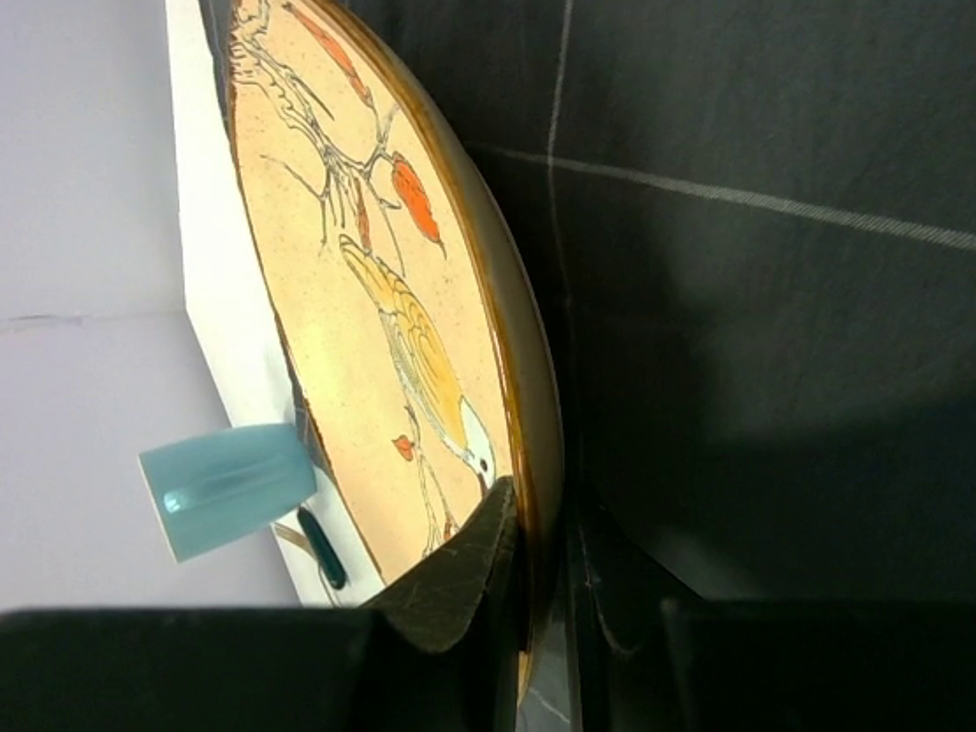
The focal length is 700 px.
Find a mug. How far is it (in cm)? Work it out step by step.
Position in the image: (218, 486)
Opposite edges: (214, 433), (250, 532)
Size in pixels = √((250 - 214)² + (532 - 433)²) = 105 px
Physical size ≈ 7.4 cm
Depth = focal length × physical size / size in pixels = 700 × 7.4 / 105 = 49.3 cm
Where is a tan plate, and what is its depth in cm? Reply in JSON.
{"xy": [398, 284], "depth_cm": 18.5}
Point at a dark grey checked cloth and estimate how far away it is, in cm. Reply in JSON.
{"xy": [808, 208], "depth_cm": 9.5}
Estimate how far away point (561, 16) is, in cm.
12.5
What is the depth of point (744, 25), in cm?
9.5
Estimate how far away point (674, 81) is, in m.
0.108
